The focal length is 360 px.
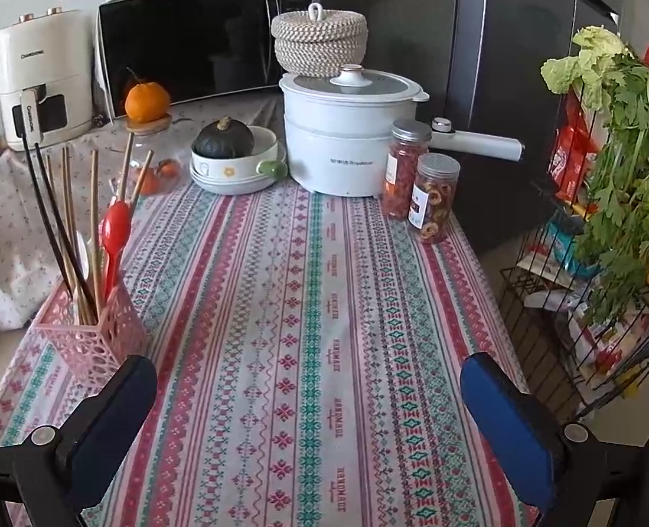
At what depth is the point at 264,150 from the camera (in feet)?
1.901

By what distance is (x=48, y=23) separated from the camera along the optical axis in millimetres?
431

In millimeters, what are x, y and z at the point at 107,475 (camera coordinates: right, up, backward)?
(-54, -55, -69)

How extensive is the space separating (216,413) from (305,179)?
0.395 meters

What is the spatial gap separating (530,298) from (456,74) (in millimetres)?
437

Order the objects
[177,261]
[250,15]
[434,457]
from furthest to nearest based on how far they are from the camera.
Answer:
[250,15]
[177,261]
[434,457]

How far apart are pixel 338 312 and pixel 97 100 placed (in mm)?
692

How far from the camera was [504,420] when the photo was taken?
79 mm

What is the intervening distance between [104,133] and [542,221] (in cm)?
131.1

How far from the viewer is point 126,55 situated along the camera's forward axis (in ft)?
1.713

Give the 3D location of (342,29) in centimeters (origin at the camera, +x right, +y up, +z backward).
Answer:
(3.1, 36.0, -47.8)

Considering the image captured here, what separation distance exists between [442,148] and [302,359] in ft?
1.413

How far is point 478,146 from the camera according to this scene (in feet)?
1.858

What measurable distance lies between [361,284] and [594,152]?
36.5 cm

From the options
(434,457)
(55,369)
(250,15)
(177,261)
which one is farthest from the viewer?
(250,15)

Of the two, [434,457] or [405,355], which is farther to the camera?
[405,355]

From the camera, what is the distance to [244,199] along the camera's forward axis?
0.579 meters

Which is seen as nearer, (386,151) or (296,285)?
(296,285)

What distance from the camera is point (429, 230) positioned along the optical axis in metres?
0.494

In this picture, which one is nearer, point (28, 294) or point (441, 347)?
point (441, 347)

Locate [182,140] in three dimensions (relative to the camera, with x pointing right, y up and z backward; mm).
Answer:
(-255, 222, -595)

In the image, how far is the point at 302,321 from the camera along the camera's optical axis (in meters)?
0.394

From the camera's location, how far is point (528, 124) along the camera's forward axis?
735mm
